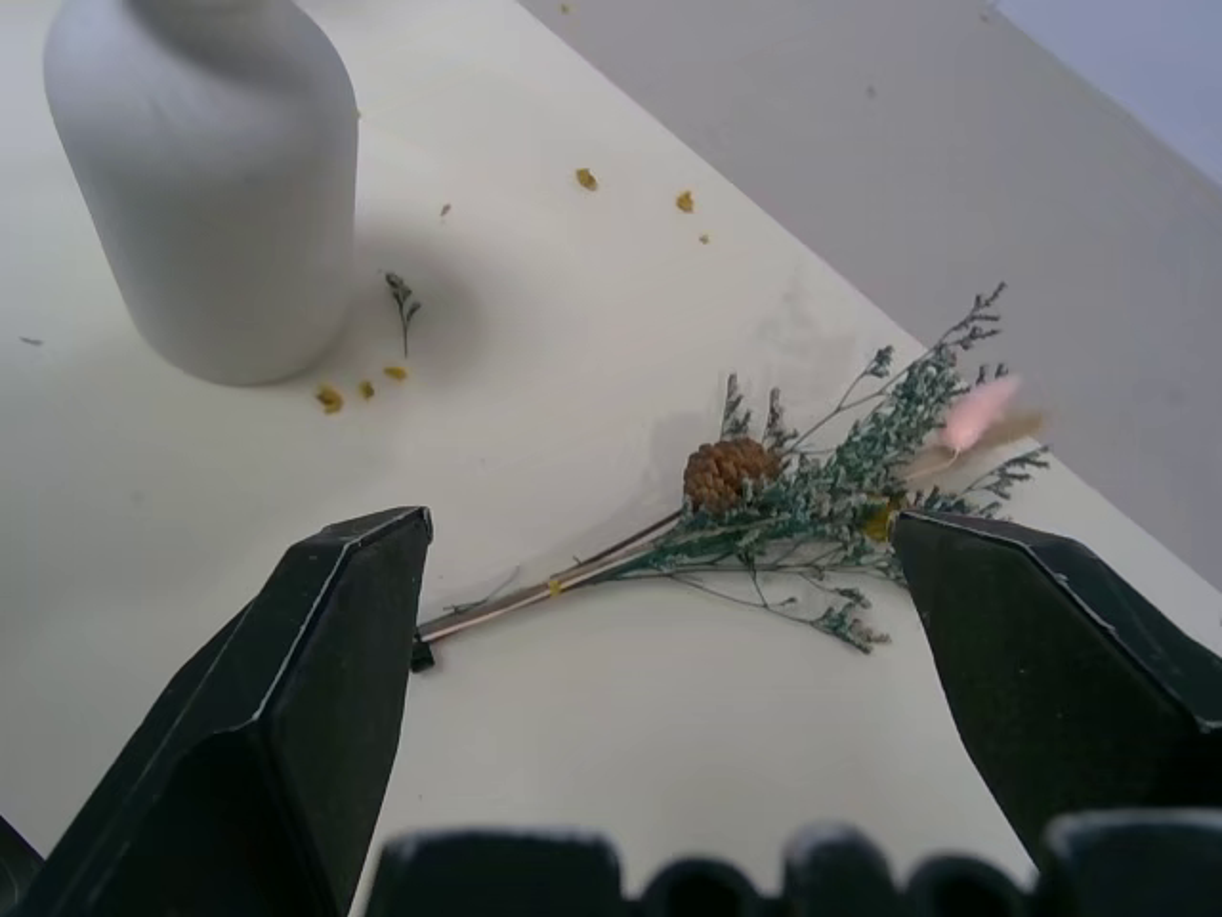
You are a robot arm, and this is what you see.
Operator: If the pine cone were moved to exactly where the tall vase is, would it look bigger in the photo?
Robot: yes
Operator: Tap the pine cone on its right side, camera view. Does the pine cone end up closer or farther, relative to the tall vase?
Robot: closer
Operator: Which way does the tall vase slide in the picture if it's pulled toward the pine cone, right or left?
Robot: right
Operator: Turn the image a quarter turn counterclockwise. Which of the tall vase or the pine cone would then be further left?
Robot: the tall vase
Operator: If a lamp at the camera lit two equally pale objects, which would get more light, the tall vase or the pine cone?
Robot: the tall vase
